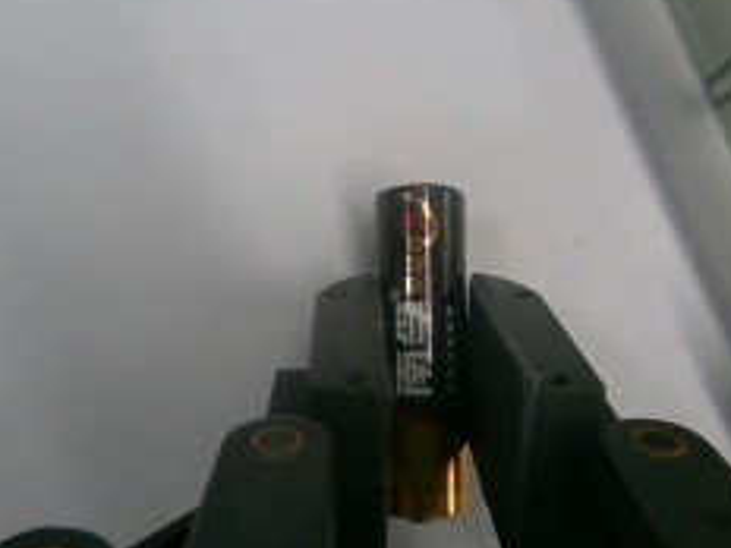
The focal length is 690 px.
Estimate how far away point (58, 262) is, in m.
0.12
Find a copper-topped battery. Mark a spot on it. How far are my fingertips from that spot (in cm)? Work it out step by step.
Where the fingertips would meet: at (412, 345), depth: about 11.2 cm
Copper-topped battery: at (420, 209), depth: about 9.2 cm
Ahead = object depth - fingertip depth = 9.2 - 11.2 = -2.0 cm
Right of the fingertips: about 0.0 cm
Down from the fingertips: about -1.9 cm
Distance = sqrt(ahead^2 + right^2 + down^2) = sqrt((-2.0)^2 + 0.0^2 + (-1.9)^2) = 2.8 cm
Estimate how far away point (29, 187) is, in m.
0.12
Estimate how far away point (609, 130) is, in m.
0.12
